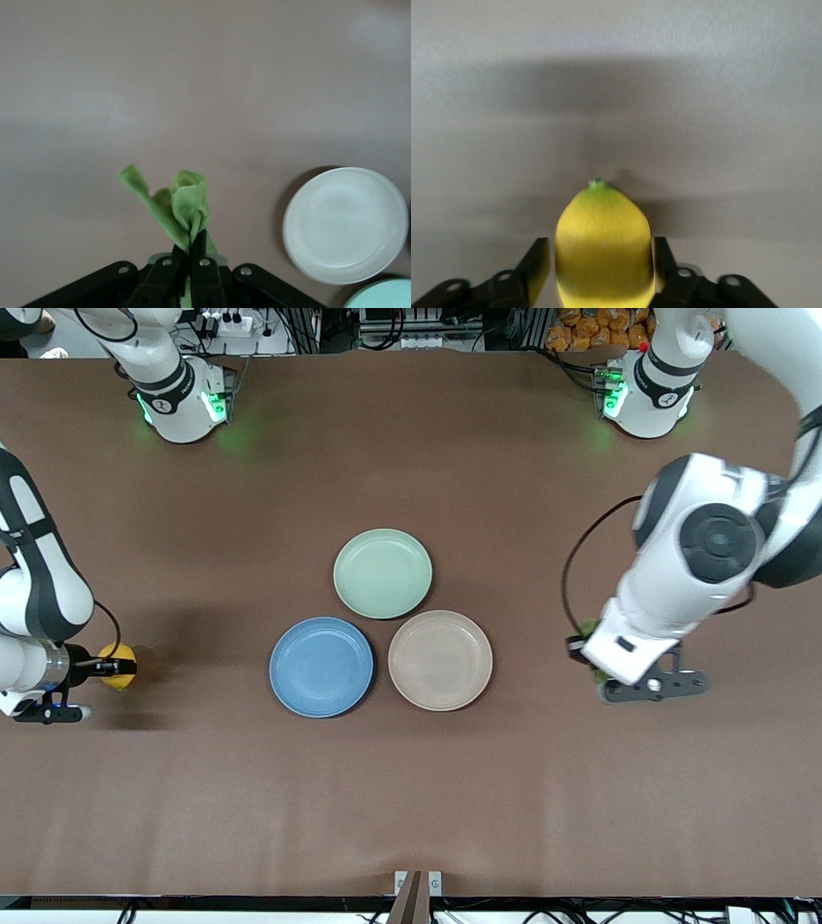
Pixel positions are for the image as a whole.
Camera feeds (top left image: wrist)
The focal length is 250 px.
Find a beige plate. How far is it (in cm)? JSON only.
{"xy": [345, 225], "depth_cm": 41.6}
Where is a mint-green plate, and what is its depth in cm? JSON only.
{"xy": [385, 297], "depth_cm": 42.8}
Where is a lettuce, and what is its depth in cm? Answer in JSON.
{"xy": [184, 205], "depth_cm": 14.3}
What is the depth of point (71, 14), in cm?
39.2
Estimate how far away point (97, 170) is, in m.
0.42
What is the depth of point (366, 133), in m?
0.41
